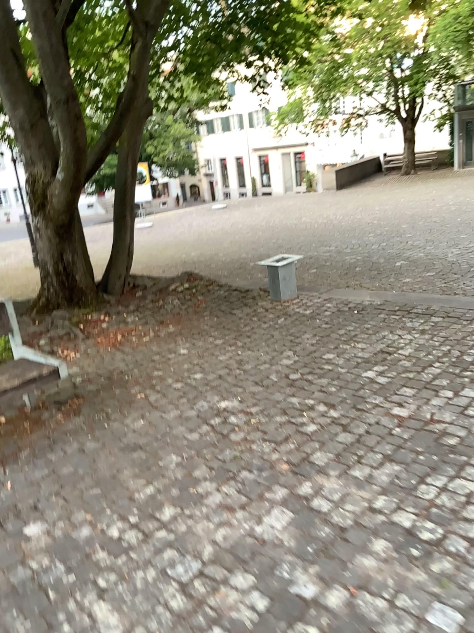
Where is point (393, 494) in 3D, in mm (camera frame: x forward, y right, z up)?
(2292, 649, -741)

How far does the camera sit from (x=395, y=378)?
339cm

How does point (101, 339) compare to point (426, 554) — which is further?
point (101, 339)

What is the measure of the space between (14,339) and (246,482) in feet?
6.08

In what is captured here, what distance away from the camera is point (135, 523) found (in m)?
2.33

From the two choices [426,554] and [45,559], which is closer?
[426,554]

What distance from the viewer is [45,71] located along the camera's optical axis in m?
4.34

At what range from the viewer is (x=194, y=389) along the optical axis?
3.65 meters

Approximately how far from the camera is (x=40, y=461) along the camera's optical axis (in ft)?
9.69

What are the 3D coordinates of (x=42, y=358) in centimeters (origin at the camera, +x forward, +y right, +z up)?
(321, -114, -24)

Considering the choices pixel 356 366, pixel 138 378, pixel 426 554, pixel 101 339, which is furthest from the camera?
pixel 101 339

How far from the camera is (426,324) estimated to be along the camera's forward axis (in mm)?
4286

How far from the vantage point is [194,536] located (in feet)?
7.25

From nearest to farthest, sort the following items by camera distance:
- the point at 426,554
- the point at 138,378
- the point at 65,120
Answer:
the point at 426,554 < the point at 138,378 < the point at 65,120

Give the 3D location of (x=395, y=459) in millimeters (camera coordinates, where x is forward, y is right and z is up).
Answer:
(2537, 731, -654)

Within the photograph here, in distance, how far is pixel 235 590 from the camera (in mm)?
1914

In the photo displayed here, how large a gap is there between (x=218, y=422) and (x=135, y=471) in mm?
588

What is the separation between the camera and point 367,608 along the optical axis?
177 centimetres

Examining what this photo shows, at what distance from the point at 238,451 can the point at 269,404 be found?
1.76ft

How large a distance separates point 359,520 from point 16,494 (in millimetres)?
1623

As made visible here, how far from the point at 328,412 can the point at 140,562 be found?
4.49 ft

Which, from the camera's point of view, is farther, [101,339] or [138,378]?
[101,339]

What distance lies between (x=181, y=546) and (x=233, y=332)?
2.65 meters
